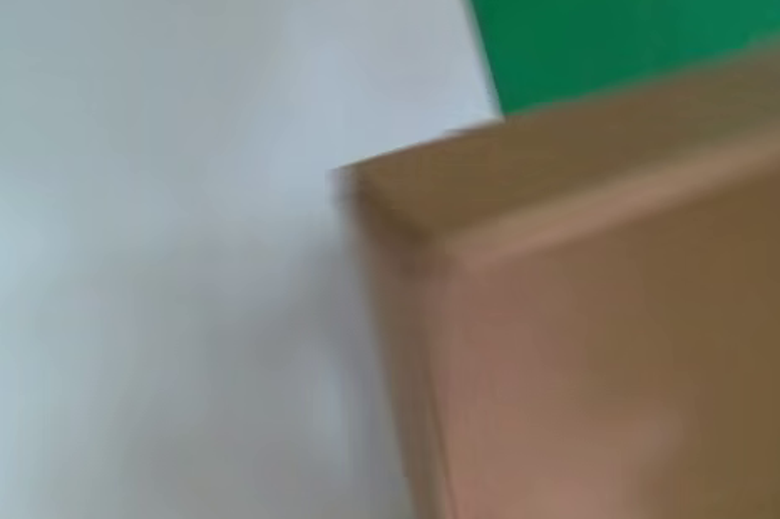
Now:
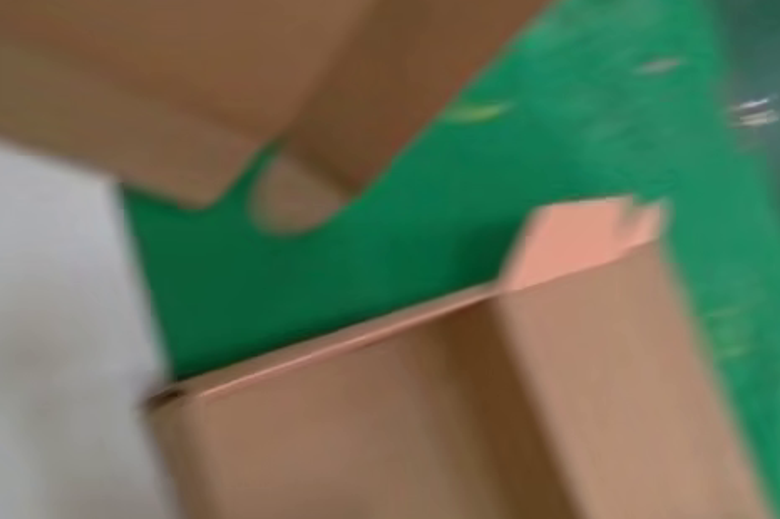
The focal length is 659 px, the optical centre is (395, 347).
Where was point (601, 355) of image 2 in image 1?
out of view
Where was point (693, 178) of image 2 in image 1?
out of view
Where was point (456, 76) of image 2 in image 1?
out of view
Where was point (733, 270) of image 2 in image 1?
out of view
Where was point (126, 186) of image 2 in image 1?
out of view
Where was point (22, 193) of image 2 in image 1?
out of view
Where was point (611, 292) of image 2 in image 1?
out of view
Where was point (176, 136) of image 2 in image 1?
out of view
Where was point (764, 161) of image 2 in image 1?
out of view
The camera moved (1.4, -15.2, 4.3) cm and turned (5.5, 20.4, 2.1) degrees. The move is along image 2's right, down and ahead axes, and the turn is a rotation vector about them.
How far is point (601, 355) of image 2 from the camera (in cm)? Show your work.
Match in image 1: out of view, so can't triangulate
Depth by eye ≈ 41.7 cm
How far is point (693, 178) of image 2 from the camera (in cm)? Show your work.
Match in image 1: out of view, so can't triangulate
Depth by eye ≈ 54.0 cm
